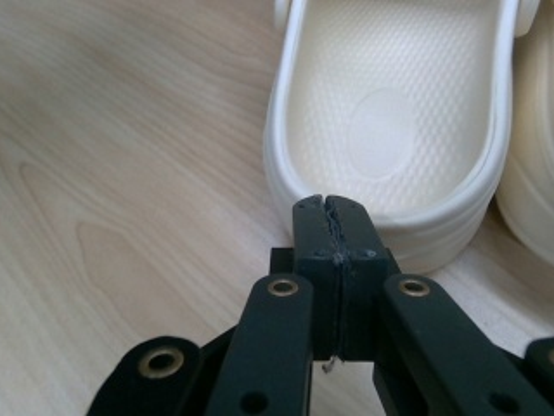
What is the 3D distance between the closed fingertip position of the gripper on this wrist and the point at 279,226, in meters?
0.056

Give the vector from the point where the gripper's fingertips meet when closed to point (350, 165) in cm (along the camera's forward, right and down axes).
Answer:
(2.4, 1.2, -2.2)

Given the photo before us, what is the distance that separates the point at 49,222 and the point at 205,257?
84 millimetres

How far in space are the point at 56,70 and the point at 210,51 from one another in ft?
0.332

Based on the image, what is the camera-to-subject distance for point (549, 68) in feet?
0.366

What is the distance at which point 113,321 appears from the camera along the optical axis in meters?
0.159

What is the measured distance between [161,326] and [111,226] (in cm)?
5.7

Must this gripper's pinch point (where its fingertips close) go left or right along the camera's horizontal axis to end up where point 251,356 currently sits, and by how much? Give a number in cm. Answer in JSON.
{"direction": "left", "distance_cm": 1.8}

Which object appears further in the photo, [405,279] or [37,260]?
[37,260]

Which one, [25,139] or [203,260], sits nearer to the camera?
[203,260]

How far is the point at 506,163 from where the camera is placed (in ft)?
0.418

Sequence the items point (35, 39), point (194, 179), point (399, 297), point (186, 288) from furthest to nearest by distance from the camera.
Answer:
point (35, 39) > point (194, 179) > point (186, 288) > point (399, 297)

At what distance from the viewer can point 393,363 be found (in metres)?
0.068

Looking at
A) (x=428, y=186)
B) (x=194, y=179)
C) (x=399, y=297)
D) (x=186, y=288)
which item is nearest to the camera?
(x=399, y=297)

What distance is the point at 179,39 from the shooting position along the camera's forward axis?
239 mm

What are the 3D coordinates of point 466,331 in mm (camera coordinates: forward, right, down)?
(58, 30, 20)

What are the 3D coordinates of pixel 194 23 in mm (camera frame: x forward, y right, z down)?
(244, -53, -119)

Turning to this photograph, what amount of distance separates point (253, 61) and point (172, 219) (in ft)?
0.343

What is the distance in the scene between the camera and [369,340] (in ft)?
0.253

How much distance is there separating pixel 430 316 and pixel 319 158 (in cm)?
8.3

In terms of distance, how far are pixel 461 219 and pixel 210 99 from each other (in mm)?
147

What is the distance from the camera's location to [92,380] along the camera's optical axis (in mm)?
150

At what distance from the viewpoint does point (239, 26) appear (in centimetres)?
23.5

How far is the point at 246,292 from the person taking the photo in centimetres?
15.5

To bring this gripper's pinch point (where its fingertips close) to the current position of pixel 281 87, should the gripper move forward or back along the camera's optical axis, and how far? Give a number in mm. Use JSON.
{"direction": "forward", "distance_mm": 20}

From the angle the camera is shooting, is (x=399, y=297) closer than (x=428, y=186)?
Yes

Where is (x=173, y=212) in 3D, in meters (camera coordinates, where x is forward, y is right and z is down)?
(0.179, -0.048, 0.002)
